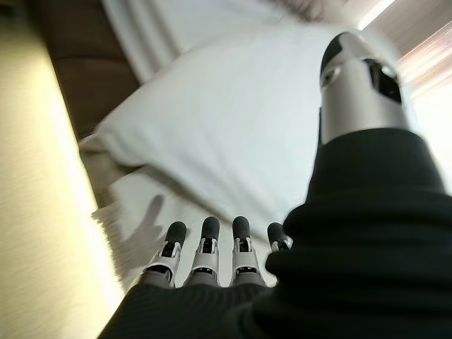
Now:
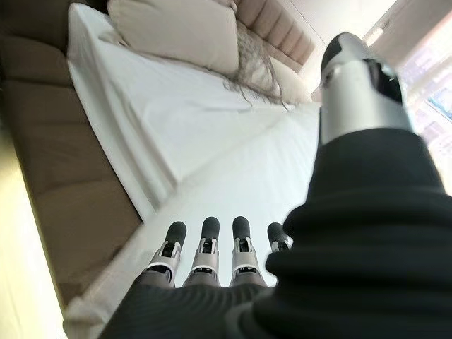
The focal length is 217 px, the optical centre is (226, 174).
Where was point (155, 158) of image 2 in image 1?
[164, 36]
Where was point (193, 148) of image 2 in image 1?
[204, 33]
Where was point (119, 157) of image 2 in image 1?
[132, 41]
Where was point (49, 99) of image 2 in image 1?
out of view
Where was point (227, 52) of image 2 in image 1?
out of view
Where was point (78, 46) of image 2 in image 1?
out of view
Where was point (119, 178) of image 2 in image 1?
[132, 62]
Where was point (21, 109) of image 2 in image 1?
out of view
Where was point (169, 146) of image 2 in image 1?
[179, 25]
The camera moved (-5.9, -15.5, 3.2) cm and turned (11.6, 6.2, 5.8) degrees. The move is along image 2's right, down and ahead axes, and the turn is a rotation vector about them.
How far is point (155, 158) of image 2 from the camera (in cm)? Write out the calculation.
In image 1: (164, 36)
Lens distortion: small
With the camera's turn undone = (164, 36) rotated by (-11.6, -6.2, -5.8) degrees = (134, 95)
Shift in y = 95 - 158 = -63 px
Pixels from centre = 95 - 174 = -79 px
Depth = (focal length × move down - pixels from centre × move ahead) / shift = (217 × (-15.5) - (-79) × 3.2) / (-63) = (-3363.5 - (-252.8)) / (-63) = -3110.7 / (-63) = 49.4 cm
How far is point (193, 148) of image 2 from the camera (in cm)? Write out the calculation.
In image 1: (204, 33)
Lens distortion: small
With the camera's turn undone = (204, 33) rotated by (-11.6, -6.2, -5.8) degrees = (172, 91)
Shift in y = 91 - 148 = -57 px
Pixels from centre = 91 - 174 = -83 px
Depth = (focal length × move down - pixels from centre × move ahead) / shift = (217 × (-15.5) - (-83) × 3.2) / (-57) = (-3363.5 - (-265.6)) / (-57) = -3097.9 / (-57) = 54.3 cm
